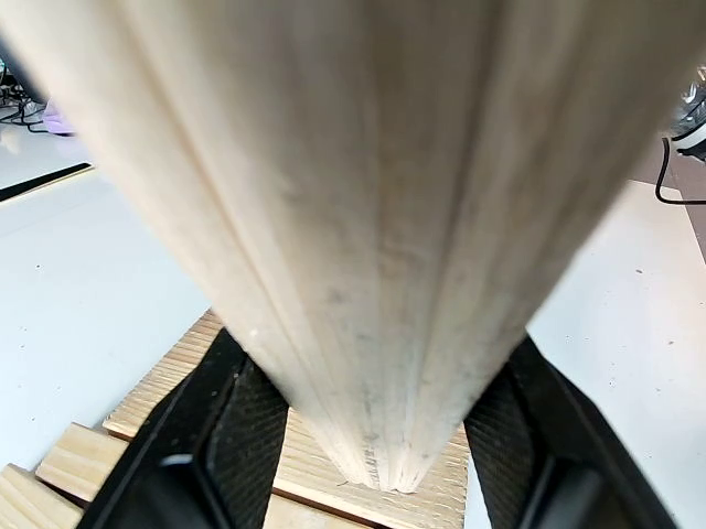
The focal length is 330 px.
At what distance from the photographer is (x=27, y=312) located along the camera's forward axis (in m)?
0.32

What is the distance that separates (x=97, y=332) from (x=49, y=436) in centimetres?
9.8

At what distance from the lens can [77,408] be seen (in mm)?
248

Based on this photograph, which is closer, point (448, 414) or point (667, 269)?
point (448, 414)

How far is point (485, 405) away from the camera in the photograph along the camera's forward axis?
0.07 metres

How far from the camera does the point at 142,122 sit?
0.117 feet

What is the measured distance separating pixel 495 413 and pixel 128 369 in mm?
306

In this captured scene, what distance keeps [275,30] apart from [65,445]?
0.927ft

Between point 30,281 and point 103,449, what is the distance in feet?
0.85

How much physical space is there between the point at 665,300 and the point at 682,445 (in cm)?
18.1

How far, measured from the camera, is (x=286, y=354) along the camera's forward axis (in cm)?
6.0

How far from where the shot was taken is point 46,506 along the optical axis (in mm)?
193

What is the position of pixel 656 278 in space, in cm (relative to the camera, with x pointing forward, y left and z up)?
(38.6, -33.7, 0.9)

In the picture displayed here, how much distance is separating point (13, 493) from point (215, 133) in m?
0.30

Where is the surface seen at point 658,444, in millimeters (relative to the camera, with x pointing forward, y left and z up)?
(242, -213, -116)

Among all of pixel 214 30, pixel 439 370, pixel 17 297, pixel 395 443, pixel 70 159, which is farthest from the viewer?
pixel 70 159

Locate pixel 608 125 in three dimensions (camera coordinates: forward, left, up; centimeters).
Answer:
(3.4, -2.5, 1.7)

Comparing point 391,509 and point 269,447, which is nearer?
point 269,447

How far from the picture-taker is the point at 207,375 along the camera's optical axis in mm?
62

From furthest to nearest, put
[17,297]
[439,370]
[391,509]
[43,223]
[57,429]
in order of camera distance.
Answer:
[43,223], [17,297], [57,429], [391,509], [439,370]

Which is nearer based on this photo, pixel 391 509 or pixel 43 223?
pixel 391 509

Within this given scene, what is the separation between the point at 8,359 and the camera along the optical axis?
27.7 centimetres

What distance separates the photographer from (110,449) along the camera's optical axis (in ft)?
0.68
